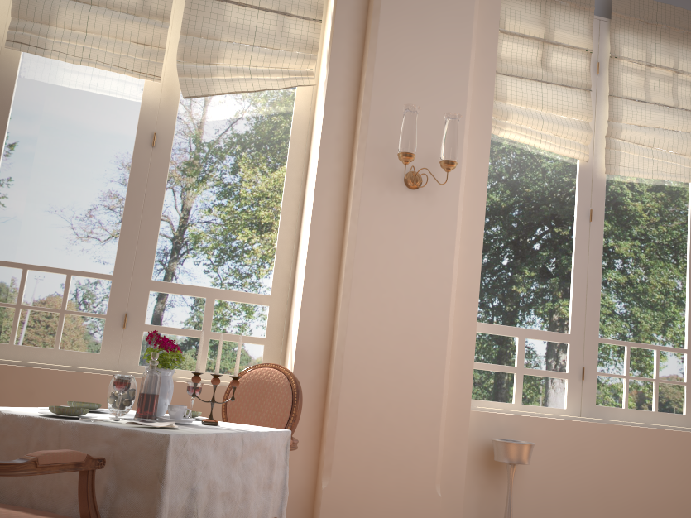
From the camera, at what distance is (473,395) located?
14.0 ft

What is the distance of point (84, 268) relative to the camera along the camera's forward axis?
389 centimetres

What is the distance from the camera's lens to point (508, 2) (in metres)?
4.65

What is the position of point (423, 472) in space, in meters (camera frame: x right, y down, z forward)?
(0.38, 1.06, 3.61)

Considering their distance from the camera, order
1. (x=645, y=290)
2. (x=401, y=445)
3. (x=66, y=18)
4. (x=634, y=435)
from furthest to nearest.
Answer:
1. (x=645, y=290)
2. (x=634, y=435)
3. (x=66, y=18)
4. (x=401, y=445)

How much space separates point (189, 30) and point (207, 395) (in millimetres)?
1943

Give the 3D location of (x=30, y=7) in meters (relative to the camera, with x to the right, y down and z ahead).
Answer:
(-1.61, -1.28, 3.82)

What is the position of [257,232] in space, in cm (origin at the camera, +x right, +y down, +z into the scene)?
(-49, -15, 412)

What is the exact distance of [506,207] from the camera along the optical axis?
4485 mm

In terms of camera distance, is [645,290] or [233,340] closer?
[233,340]

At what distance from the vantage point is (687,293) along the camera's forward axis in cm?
468

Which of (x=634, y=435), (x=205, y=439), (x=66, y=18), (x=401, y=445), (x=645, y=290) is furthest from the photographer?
(x=645, y=290)

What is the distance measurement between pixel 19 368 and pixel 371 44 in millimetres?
2412

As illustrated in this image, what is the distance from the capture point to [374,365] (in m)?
3.64

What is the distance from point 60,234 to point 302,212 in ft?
4.21

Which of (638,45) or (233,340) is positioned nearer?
(233,340)

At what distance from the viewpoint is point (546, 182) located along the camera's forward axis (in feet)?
15.0

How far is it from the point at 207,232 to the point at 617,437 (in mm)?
2649

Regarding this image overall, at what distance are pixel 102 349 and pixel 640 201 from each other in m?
3.40

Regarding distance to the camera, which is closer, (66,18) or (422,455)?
(422,455)

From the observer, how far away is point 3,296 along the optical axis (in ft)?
12.4

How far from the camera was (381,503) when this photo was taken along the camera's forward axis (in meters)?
3.54

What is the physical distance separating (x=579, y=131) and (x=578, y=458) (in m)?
1.99
